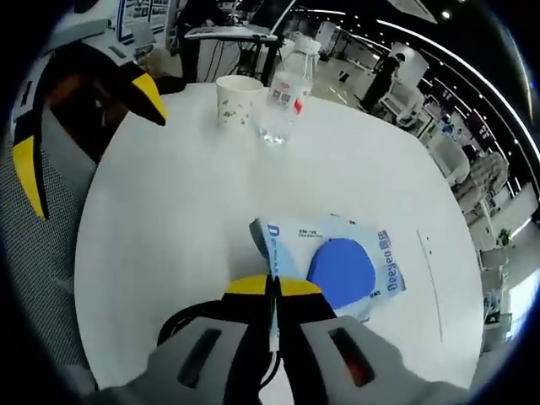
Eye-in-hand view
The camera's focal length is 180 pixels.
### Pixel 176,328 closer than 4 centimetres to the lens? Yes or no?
no

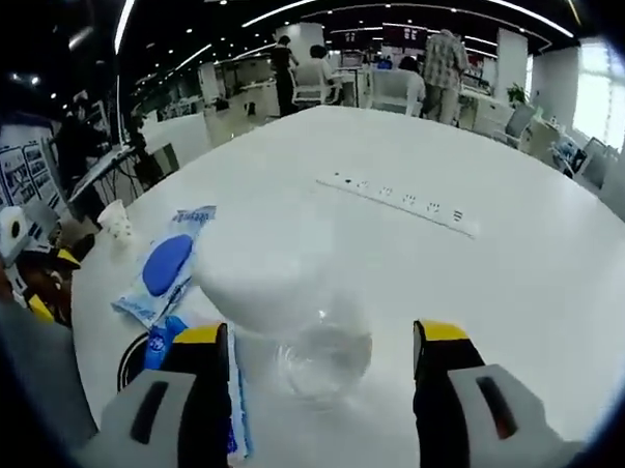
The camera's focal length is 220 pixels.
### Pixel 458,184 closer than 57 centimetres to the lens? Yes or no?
yes

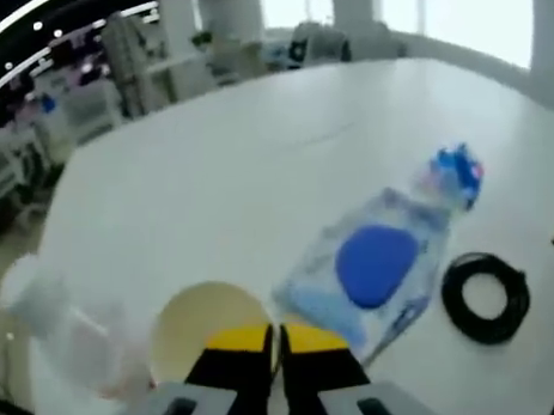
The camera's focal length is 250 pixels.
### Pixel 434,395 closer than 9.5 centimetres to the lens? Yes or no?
no

